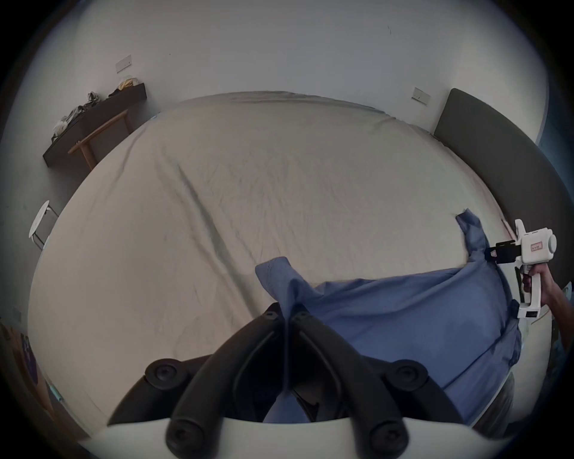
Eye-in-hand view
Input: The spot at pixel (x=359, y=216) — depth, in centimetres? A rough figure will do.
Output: 26 cm
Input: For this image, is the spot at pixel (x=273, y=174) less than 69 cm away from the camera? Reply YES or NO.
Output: YES
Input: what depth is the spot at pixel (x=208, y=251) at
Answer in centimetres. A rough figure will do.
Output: 20 cm
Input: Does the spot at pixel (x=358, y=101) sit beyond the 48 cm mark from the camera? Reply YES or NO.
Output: YES
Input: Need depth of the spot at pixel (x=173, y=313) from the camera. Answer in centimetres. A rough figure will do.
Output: 15 cm
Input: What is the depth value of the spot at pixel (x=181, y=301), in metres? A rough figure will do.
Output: 0.16 m
